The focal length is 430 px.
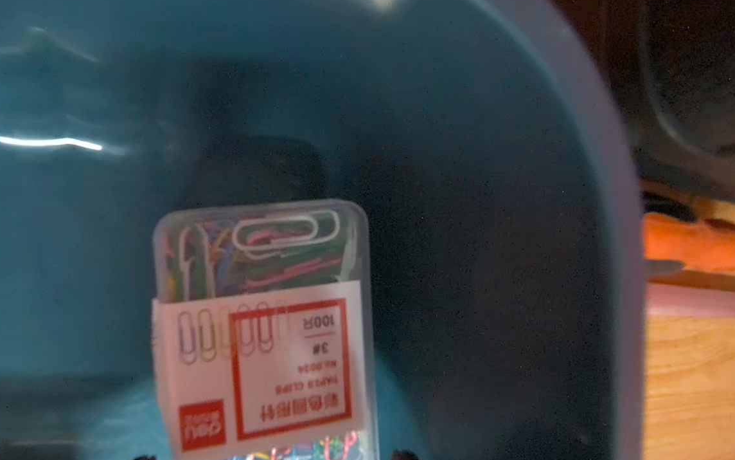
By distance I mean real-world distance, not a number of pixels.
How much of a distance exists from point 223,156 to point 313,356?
54 mm

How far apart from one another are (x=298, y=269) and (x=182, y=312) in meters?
0.029

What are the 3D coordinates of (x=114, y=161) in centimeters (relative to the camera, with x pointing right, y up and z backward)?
(-6.5, 1.7, -10.1)

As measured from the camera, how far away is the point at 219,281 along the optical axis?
0.311ft

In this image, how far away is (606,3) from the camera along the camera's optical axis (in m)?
0.127

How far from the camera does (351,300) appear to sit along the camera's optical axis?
106 mm

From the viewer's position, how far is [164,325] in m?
0.089

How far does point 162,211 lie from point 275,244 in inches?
1.33

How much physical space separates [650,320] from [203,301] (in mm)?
174

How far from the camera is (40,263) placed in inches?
3.76

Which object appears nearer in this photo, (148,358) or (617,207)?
(617,207)

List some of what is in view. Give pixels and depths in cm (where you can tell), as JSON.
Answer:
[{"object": "storage box", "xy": [505, 190]}, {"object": "paper clip box", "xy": [263, 351], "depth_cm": 9.7}]

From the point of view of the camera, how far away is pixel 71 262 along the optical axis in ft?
0.323

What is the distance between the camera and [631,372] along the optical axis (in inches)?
3.02

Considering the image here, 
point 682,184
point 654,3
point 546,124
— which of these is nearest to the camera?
point 546,124

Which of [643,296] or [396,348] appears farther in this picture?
[396,348]

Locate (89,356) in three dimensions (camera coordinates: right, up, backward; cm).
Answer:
(-7.3, -3.1, -10.2)

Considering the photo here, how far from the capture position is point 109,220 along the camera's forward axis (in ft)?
0.334
